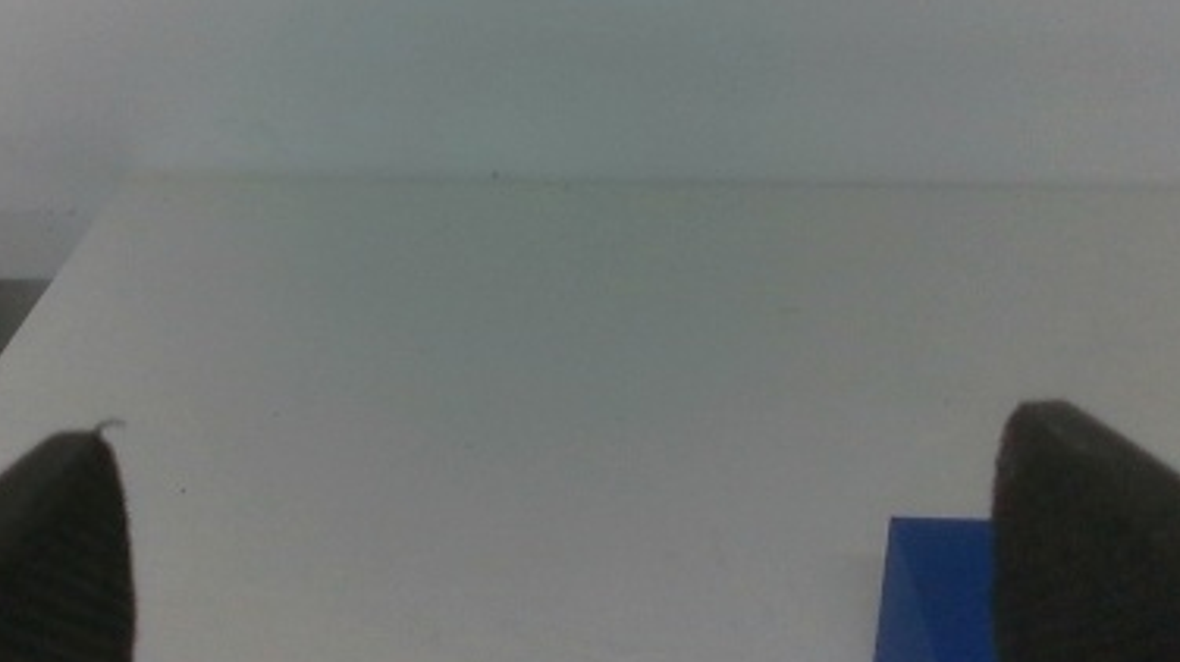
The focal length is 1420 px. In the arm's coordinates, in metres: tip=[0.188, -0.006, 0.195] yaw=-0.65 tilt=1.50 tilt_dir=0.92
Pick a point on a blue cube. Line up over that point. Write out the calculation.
Blue cube: at (939, 616)
Spot straight below the gripper: below the picture
Gap right in the picture: about 0.099 m
Gap up in the picture: about 0.157 m
Picture right, in the arm's axes = (cos(yaw), sin(yaw)) = (cos(-0.65), sin(-0.65)) = (0.796, -0.605)
Picture up, in the arm's axes = (-sin(yaw), cos(yaw)) = (0.605, 0.796)
Move = gap right * picture right + gap up * picture up = 0.099 * (0.796, -0.605) + 0.157 * (0.605, 0.796) = (0.174, 0.065) m
Goal = tip + move = (0.188, -0.006) + (0.174, 0.065) = (0.362, 0.059) m
Distance to move = sqrt(0.174^2 + 0.065^2) = 0.186 m
Already lined up (within 0.02 m)? 0.186 >= 0.02, so no
